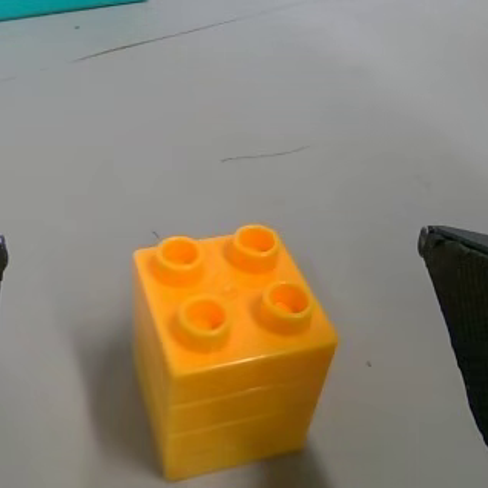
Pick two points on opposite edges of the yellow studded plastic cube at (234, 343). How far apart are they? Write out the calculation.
Actual size ≈ 4.7 cm
Opposite edges: (209, 238), (262, 457)
Size in the image = sqrt((262 - 209)^2 + (457 - 238)^2) = 225 px
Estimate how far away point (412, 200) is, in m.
0.198
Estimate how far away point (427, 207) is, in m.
0.195
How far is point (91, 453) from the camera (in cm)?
12.8
